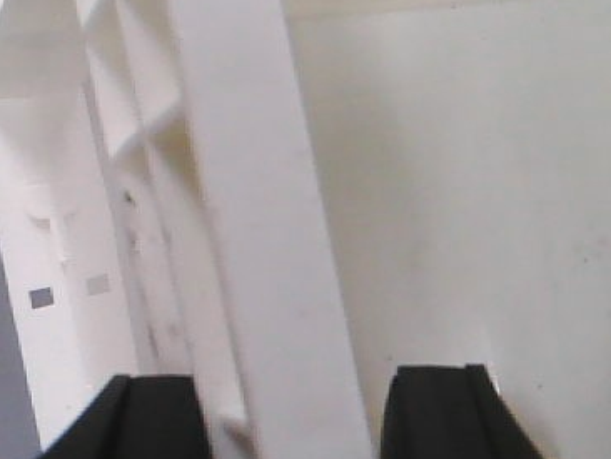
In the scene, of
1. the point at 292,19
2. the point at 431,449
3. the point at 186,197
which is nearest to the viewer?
the point at 431,449

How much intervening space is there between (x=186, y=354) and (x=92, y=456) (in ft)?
0.103

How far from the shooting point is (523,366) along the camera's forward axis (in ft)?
1.249

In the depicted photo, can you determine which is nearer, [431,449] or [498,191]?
[431,449]

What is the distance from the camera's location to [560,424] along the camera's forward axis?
384 mm

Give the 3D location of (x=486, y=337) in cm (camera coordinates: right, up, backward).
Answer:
(8.2, -4.9, -37.6)

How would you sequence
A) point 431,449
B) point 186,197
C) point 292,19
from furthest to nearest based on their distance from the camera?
point 292,19 > point 186,197 > point 431,449

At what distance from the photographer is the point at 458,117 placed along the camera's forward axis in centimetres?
37.5

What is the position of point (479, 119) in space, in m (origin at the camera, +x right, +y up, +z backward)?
(0.080, 0.051, -0.380)

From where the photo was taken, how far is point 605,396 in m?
0.392

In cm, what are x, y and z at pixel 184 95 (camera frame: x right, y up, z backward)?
(-1.4, 1.6, -9.6)

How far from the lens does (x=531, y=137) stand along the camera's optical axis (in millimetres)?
390

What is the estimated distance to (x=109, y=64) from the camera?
151 mm

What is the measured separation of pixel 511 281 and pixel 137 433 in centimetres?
30.5

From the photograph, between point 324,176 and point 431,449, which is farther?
point 324,176

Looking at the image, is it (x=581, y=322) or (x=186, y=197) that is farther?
(x=581, y=322)

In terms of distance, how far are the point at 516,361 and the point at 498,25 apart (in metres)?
0.156

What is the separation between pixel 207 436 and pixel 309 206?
3.2cm

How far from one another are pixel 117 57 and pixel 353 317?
22.5cm

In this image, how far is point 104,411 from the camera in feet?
0.333

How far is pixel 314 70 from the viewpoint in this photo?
1.160 ft

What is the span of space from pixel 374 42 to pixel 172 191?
0.251 m

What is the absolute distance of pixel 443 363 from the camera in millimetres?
367
